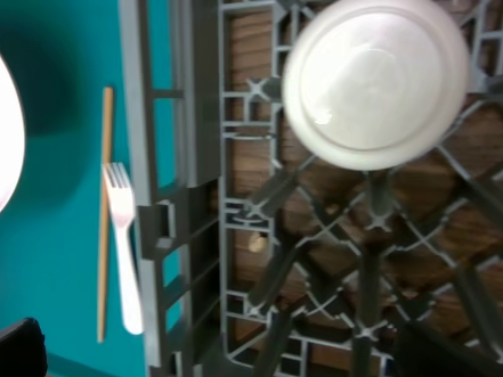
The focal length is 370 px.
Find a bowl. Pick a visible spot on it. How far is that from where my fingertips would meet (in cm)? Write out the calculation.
Where the fingertips would meet: pixel (218, 339), depth ≈ 9.5 cm
Bowl: pixel (376, 79), depth ≈ 11.5 cm
Ahead = object depth - fingertip depth = 11.5 - 9.5 = 2.0 cm
Right of the fingertips ≈ 5.0 cm
Down from the fingertips ≈ -7.4 cm
Total distance = √(ahead² + right² + down²) = √(2.0² + 5.0² + (-7.4)²) = 9.2 cm
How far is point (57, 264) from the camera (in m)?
0.36
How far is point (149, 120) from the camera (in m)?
0.17
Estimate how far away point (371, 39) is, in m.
0.11
